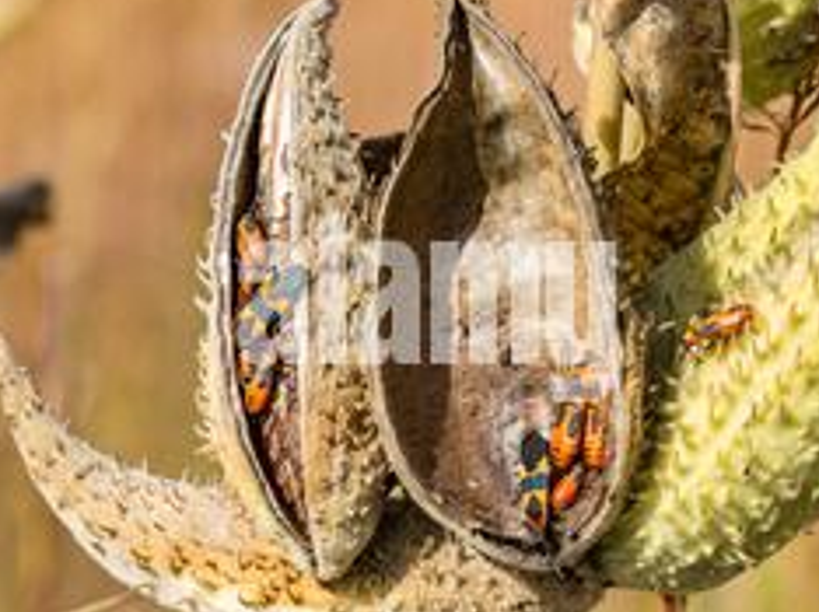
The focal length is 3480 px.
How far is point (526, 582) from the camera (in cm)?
41.5
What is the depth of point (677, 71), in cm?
43.0
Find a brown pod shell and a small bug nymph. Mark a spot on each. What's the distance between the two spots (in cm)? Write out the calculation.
Brown pod shell: at (498, 302), depth ≈ 41.6 cm
Small bug nymph: at (533, 480), depth ≈ 41.3 cm
Gap in the image plane ≈ 2.2 cm
Depth gap = 41.6 − 41.3 = 0.3 cm
Total distance = √(gap in the image plane² + depth gap²) = √(2.2² + 0.3²) = 2.2 cm
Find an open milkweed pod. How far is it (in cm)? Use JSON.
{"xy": [544, 208], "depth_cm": 41.7}
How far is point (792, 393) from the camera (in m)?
0.404
